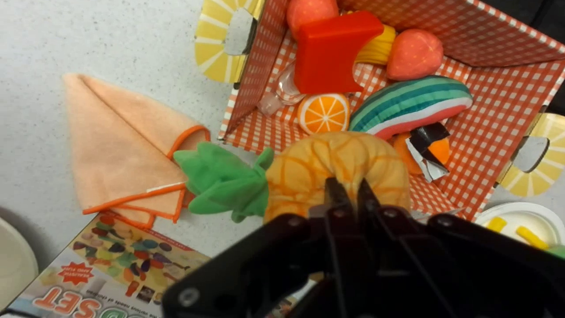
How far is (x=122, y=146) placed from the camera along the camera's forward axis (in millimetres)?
342

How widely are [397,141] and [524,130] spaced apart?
0.111 metres

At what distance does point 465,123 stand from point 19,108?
1.567 feet

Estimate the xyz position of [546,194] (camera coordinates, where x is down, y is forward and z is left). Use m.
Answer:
(0.048, 0.433, -0.351)

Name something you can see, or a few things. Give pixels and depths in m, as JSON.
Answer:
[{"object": "peach cloth", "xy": [119, 145], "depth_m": 0.341}]

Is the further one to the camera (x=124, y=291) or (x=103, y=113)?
(x=103, y=113)

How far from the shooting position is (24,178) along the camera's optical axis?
1.209 ft

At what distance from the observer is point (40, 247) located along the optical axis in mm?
397

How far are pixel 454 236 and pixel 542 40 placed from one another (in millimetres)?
252

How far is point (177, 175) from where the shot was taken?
0.355 metres

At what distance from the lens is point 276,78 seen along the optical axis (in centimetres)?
33.6

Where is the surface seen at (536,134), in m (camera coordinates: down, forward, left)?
(-0.022, 0.291, -0.227)

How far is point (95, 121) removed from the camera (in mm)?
332

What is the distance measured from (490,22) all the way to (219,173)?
25.2cm

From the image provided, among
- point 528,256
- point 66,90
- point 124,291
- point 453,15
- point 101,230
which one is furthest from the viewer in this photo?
point 101,230

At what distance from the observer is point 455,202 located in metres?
0.339

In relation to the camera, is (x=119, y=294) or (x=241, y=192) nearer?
(x=241, y=192)

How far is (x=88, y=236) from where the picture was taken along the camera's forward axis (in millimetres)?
337
